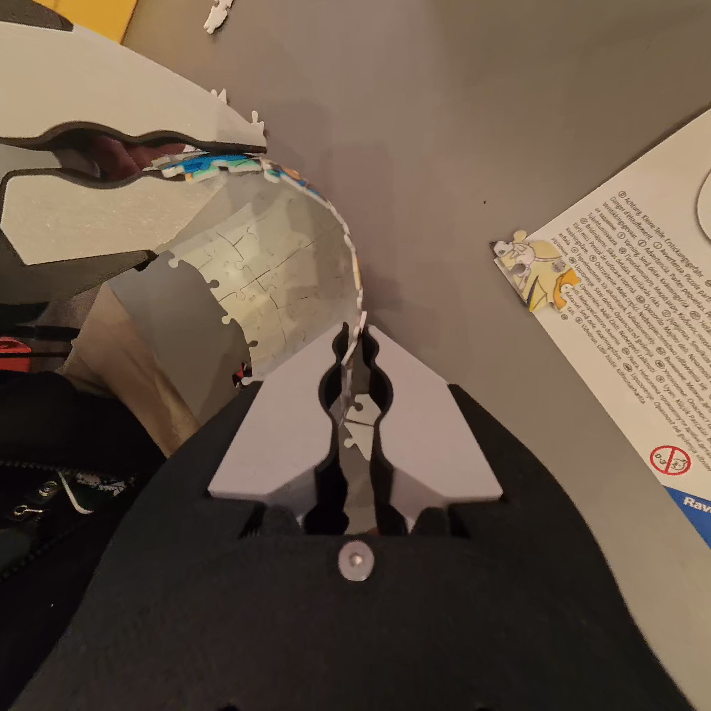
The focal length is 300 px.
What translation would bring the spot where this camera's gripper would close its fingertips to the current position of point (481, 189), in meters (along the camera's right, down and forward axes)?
(0.065, -0.072, 0.003)

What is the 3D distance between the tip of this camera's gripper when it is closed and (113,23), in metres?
0.43

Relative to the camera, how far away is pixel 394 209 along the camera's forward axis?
17.7 cm

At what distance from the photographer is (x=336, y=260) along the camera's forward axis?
15.0 cm

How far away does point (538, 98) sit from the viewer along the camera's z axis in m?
0.14

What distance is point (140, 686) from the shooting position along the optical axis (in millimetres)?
38

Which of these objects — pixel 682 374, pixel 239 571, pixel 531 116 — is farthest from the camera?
pixel 531 116

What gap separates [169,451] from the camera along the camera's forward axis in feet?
0.92

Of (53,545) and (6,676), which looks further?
(53,545)

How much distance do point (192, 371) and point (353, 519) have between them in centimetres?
18.2

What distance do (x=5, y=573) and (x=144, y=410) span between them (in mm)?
147

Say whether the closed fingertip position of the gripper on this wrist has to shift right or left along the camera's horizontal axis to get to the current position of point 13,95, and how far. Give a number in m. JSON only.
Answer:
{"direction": "left", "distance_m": 0.100}

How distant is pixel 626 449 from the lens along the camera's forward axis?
128 mm

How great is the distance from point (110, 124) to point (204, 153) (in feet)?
0.09

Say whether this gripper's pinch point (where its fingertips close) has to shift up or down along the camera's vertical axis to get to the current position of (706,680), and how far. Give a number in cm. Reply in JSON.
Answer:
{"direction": "down", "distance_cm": 14.1}

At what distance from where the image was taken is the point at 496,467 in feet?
0.23

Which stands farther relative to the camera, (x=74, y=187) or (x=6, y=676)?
(x=6, y=676)

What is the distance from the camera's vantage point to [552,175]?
0.14 meters

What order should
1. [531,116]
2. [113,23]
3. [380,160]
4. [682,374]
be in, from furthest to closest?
[113,23] → [380,160] → [531,116] → [682,374]

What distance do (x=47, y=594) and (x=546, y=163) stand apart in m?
0.36

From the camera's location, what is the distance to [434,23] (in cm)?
16.7

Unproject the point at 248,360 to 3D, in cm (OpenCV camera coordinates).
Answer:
(-8.3, 0.4, 23.0)

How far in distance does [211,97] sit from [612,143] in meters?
0.17

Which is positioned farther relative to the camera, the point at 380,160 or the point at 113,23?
the point at 113,23

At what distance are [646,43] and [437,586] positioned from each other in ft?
0.71

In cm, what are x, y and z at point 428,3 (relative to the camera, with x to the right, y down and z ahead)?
(4.1, -19.8, 16.8)

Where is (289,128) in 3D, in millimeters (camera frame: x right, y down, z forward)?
(-47, -162, 213)
